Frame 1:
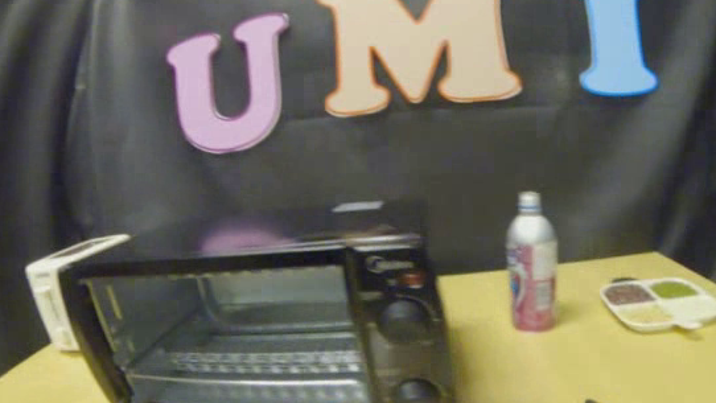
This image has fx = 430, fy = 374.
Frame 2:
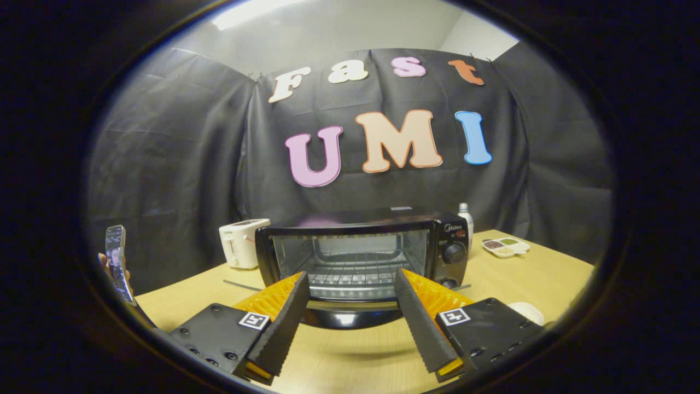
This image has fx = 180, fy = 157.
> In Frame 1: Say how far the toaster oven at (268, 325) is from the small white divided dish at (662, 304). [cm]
52.1 cm
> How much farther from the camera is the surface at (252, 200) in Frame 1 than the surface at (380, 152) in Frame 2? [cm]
14.8 cm
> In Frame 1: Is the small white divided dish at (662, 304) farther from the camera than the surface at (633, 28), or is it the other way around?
The surface at (633, 28)
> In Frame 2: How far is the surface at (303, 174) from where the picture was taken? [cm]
84.0 cm
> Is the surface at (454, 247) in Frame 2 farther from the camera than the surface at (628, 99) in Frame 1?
Nope
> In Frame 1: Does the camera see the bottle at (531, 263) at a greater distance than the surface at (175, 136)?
Nope
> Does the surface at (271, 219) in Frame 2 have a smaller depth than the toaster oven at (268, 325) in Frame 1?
Nope
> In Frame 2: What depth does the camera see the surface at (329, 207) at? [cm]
82.2 cm
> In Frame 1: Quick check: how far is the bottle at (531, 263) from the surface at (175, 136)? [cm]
81.3 cm
